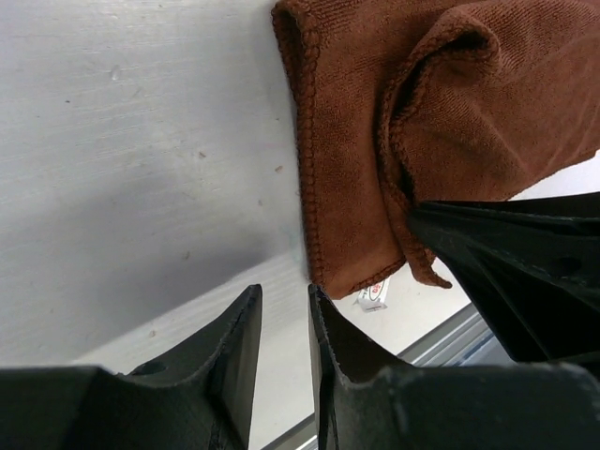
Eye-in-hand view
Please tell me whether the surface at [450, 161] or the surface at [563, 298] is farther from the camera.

the surface at [450, 161]

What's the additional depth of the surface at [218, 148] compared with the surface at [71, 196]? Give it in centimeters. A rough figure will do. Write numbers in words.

two centimetres

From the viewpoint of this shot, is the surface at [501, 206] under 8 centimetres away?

no

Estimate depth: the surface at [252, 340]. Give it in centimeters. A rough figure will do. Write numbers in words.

twelve centimetres

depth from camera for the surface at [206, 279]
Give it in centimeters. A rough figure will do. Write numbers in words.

fifteen centimetres

